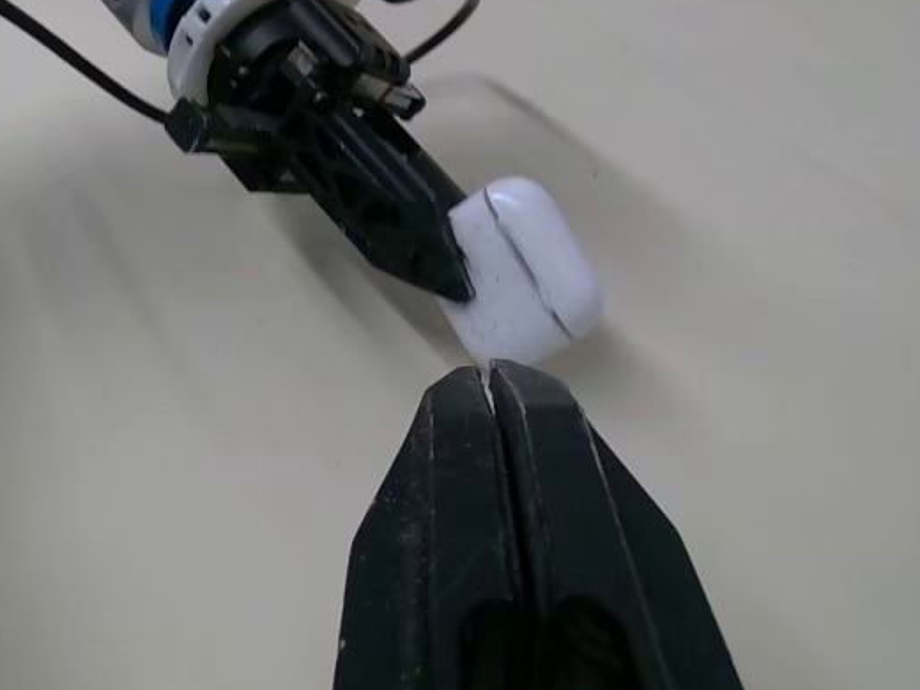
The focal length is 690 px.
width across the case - 4.2 cm
